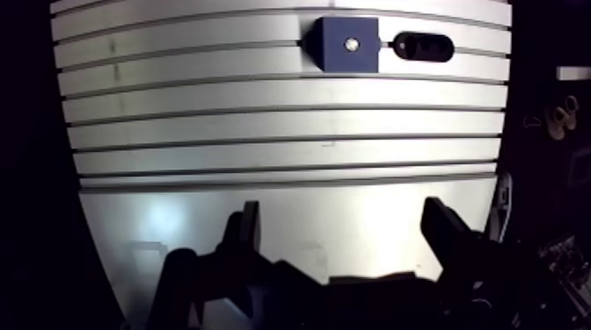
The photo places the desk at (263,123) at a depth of 52 centimetres.
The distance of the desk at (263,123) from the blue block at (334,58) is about 16 centimetres.
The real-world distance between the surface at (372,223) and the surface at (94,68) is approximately 55 centimetres.
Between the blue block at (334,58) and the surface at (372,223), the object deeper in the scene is the surface at (372,223).
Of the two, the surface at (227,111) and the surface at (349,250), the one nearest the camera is the surface at (227,111).
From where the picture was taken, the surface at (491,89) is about 50 centimetres away.
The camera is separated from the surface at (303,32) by 47 centimetres.
